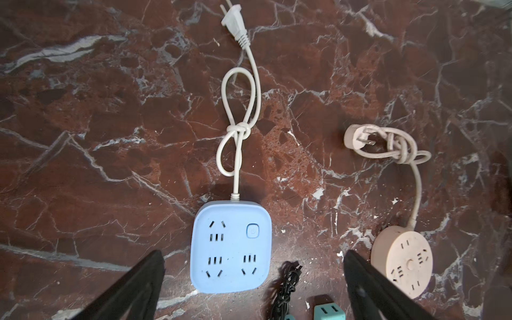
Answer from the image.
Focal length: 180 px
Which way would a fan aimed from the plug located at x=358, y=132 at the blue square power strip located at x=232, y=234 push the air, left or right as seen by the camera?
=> left
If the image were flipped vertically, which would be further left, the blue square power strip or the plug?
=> the blue square power strip
